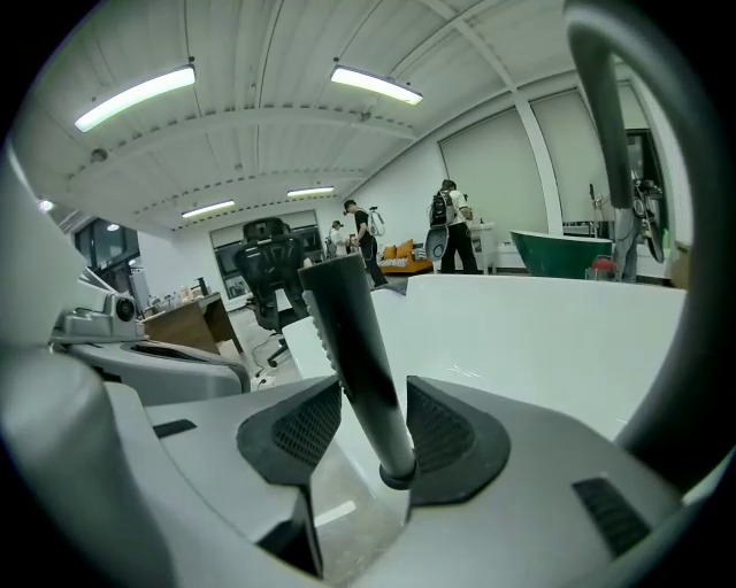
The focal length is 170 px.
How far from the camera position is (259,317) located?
4.100 ft

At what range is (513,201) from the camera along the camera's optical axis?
2.042 m

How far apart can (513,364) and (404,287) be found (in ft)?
1.882

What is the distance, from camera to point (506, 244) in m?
2.299

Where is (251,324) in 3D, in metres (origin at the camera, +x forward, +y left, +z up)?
(2.855, 2.232, -0.591)

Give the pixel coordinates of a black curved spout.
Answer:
[621, 139]

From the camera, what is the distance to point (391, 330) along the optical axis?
0.763 metres

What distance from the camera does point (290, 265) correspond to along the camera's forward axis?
1.229 meters

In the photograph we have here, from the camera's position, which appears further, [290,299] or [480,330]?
[290,299]

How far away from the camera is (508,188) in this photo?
201.8 centimetres

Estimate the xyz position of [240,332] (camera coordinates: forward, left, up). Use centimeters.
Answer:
(250.0, 218.8, -66.9)

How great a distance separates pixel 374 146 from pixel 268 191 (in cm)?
278.2

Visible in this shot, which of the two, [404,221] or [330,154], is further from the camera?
[404,221]

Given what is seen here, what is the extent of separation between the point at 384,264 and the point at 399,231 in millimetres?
964

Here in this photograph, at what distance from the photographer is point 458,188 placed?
2.702 meters

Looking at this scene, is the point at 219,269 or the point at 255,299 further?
the point at 219,269

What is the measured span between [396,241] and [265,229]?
3.720 meters

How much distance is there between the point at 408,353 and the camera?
752 mm
